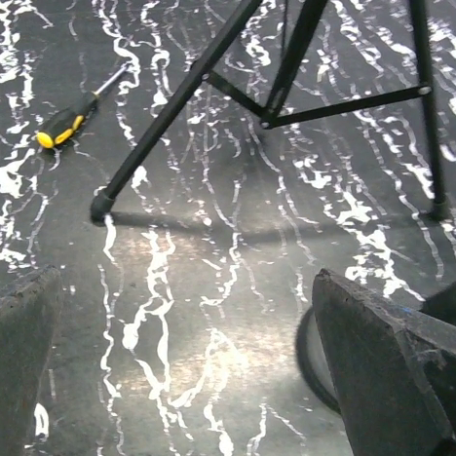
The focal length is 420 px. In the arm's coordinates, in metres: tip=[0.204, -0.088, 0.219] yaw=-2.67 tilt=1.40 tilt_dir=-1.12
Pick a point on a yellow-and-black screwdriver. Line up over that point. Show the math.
Yellow-and-black screwdriver: at (61, 125)
Where the gripper would land: (151, 382)
Offset right in the picture ≈ -0.102 m
Offset up in the picture ≈ 0.235 m
Picture right, in the arm's axes = (cos(yaw), sin(yaw)) = (cos(-2.67), sin(-2.67)) = (-0.891, -0.454)
Picture up, in the arm's axes = (-sin(yaw), cos(yaw)) = (0.454, -0.891)
Move = offset right × picture right + offset up × picture up = -0.102 × (-0.891, -0.454) + 0.235 × (0.454, -0.891) = (0.198, -0.163) m
Target = tip + move = (0.204, -0.088) + (0.198, -0.163) = (0.402, -0.251) m
Length of the move = √(0.198² + (-0.163)²) = 0.256 m
Lined up before the move (within 0.02 m)? 0.256 ≥ 0.02, so no
